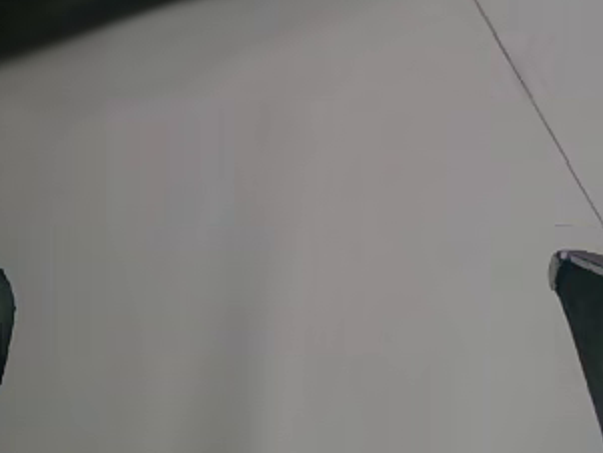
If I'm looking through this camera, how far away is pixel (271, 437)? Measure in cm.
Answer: roughly 17.6 cm
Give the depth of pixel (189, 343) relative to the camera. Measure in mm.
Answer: roughly 179 mm
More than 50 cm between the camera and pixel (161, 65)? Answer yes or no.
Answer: no
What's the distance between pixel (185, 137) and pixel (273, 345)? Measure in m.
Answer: roughly 0.059 m
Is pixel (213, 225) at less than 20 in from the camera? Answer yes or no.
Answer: yes
